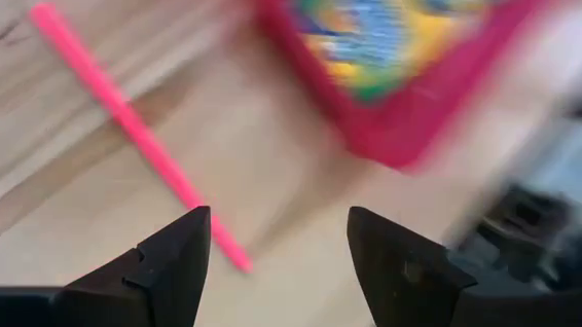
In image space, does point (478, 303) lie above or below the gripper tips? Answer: below
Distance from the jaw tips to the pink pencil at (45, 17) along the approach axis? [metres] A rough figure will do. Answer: approximately 0.07 metres
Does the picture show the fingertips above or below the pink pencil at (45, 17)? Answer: below
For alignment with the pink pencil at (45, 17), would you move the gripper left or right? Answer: left
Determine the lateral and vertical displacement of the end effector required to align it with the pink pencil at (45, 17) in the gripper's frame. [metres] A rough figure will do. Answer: left by 0.10 metres; up by 0.07 metres
